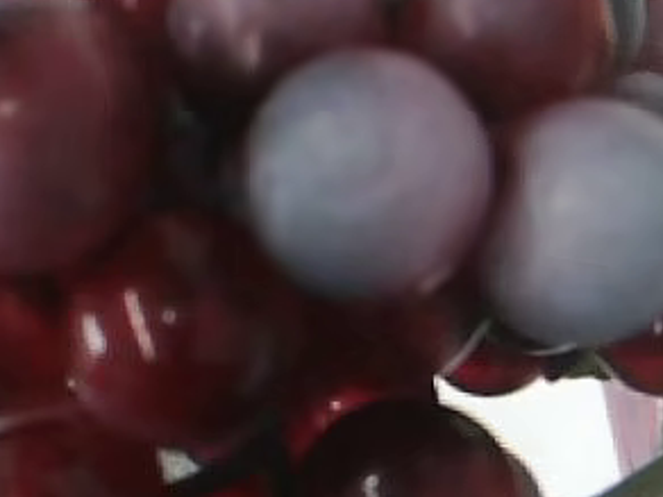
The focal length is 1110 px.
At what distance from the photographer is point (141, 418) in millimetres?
81

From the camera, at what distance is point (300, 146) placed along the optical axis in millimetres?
80

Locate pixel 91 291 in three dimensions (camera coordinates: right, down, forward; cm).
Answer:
(-1.8, 0.3, 8.0)

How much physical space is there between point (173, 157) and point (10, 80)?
0.048ft

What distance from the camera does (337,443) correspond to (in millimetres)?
90

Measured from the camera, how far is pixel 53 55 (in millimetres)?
76

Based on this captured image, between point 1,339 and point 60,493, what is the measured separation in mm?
12

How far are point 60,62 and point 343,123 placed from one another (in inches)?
0.79

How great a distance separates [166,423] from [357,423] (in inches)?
0.68

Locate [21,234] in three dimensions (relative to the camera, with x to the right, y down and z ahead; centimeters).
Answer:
(-2.1, -0.1, 7.5)

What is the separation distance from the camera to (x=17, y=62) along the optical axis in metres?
0.075

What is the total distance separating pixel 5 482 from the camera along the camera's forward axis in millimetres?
78

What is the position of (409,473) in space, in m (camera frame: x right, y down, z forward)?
(0.006, 0.018, 0.088)

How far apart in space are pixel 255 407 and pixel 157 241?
0.015m

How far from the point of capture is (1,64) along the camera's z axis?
0.244 ft

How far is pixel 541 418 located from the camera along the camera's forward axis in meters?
0.428

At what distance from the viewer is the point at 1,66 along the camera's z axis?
74mm
